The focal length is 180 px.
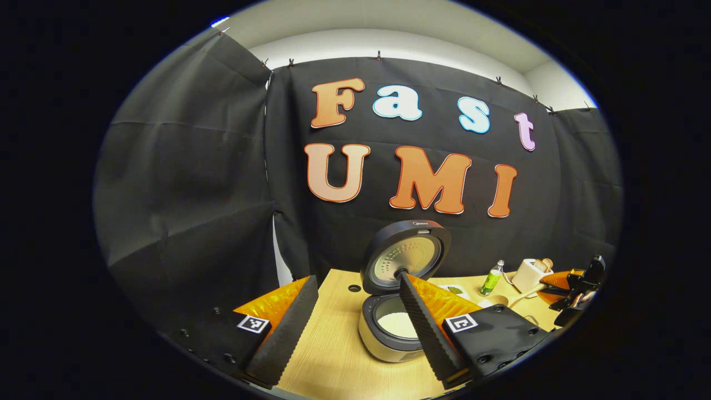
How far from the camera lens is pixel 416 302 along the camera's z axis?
97 millimetres

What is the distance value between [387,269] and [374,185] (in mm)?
477

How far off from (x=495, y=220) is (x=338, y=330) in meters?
0.913

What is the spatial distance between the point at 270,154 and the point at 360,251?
77.4 cm

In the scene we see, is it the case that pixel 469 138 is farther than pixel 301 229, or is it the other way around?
pixel 301 229

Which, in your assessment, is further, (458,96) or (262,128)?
(262,128)

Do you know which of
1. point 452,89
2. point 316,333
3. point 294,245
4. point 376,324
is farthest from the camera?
point 294,245

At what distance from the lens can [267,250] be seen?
34.84 inches

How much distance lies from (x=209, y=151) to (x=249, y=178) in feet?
0.949

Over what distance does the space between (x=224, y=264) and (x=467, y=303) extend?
0.813 meters

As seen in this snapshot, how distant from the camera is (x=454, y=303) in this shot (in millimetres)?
85

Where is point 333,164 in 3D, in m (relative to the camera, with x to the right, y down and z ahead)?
(-0.111, -0.204, 0.833)

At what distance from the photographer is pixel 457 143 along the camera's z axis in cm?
69.4

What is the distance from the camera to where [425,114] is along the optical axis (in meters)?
0.700

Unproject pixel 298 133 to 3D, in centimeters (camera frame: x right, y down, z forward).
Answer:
(-31.2, -41.7, 85.5)

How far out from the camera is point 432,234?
36.8 cm

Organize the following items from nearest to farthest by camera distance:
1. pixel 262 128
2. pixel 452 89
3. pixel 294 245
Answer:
1. pixel 452 89
2. pixel 262 128
3. pixel 294 245

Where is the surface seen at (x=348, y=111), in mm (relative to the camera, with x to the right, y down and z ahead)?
(-39, -502, 764)

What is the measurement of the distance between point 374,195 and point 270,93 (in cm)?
92.8

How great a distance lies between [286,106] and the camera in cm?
82.3

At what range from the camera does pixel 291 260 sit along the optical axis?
3.350 feet

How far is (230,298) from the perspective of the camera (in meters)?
0.546

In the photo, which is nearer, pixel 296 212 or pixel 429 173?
pixel 429 173
